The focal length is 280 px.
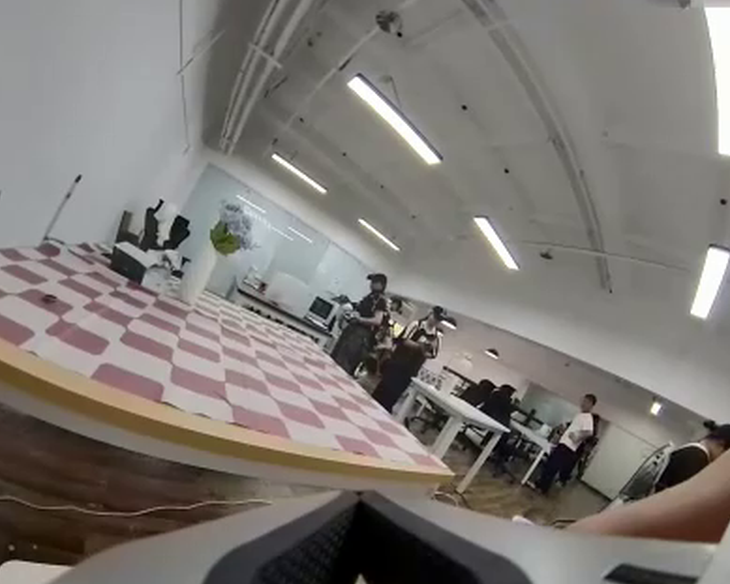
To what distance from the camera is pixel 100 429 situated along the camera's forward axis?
0.644 ft

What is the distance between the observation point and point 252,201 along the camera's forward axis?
4.010 m

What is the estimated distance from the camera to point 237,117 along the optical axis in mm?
2921

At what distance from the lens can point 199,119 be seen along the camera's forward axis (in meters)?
2.809

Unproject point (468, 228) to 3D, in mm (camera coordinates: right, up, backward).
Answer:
(1579, 1014, -4380)

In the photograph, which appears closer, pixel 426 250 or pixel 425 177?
pixel 425 177

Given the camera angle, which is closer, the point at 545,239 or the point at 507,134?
the point at 507,134

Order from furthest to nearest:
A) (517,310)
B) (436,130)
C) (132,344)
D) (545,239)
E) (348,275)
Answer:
(348,275), (517,310), (545,239), (436,130), (132,344)

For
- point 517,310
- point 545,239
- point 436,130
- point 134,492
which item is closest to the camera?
point 134,492

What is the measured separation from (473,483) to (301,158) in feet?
15.946

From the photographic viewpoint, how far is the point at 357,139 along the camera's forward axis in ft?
12.233

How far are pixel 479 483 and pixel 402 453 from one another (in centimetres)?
280.5

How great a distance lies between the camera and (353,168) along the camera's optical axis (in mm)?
4486

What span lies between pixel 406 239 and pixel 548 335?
2777 millimetres

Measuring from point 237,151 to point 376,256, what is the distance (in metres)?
2.691

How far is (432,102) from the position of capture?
2.640 m

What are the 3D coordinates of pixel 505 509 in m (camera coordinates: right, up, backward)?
(1.400, -1.978, -2.047)

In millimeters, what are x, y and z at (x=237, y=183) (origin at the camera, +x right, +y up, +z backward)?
(-1795, 1638, -3908)

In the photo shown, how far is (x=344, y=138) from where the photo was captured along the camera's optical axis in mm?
3810

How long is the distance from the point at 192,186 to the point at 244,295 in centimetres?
303.2

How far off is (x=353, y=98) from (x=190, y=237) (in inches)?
107.02

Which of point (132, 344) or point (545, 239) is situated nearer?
point (132, 344)

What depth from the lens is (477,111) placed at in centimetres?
248.4
